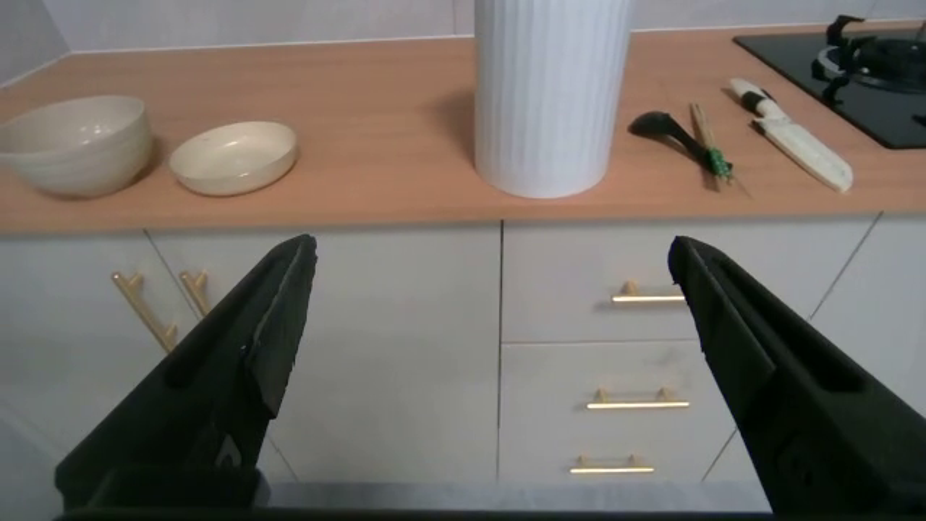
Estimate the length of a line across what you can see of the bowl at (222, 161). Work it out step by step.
Physical size ~ 12.6 cm
Edge pixels: (174, 172), (295, 145)
Size in the image = sqrt((295 - 174)**2 + (172 - 145)**2) = 124 px
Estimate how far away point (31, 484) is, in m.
0.85
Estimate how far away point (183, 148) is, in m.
0.52
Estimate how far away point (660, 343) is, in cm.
62.0
